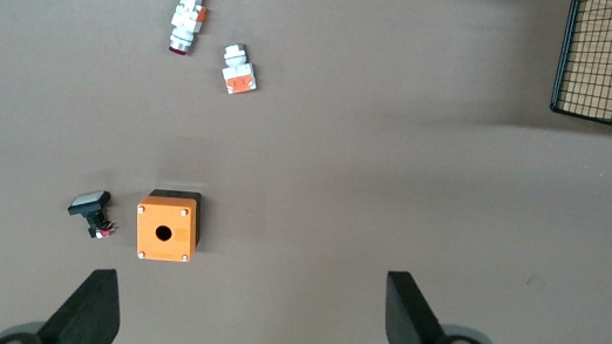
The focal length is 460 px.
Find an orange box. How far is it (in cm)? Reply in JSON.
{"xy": [167, 213], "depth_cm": 59.5}
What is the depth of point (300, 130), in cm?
62.9
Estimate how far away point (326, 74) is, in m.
0.615
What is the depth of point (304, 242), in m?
0.657
